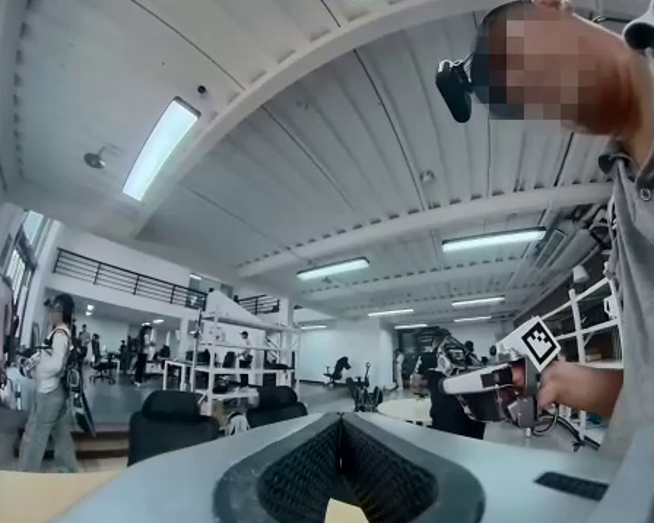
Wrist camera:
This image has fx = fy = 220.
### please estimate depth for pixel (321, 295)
4.86 meters

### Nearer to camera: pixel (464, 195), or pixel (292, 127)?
pixel (292, 127)

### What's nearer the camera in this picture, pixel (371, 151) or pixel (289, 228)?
pixel (371, 151)

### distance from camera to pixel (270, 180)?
2.17 meters

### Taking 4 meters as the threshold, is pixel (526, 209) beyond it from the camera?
no

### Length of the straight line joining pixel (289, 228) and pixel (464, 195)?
2.13 meters

